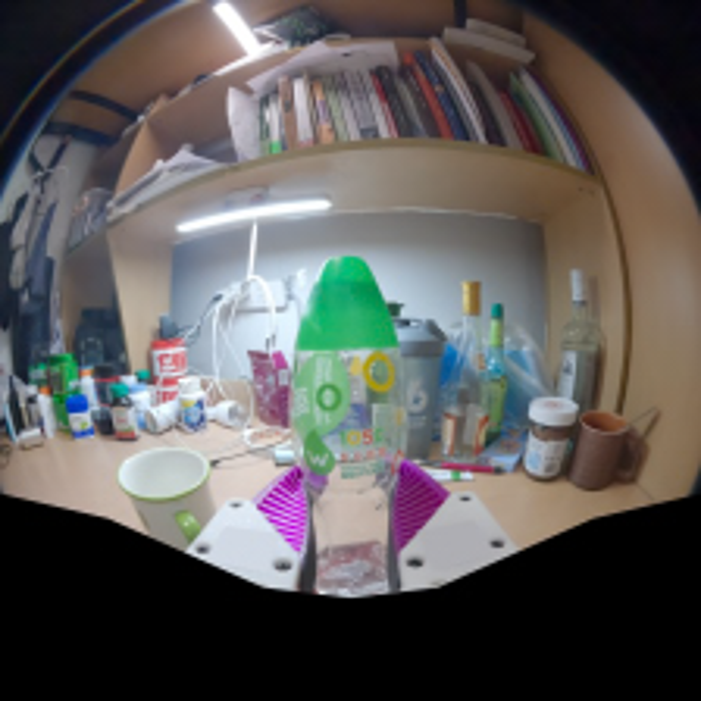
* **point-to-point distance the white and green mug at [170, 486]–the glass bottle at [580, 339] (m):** 0.60
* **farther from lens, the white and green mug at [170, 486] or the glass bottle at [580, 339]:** glass bottle
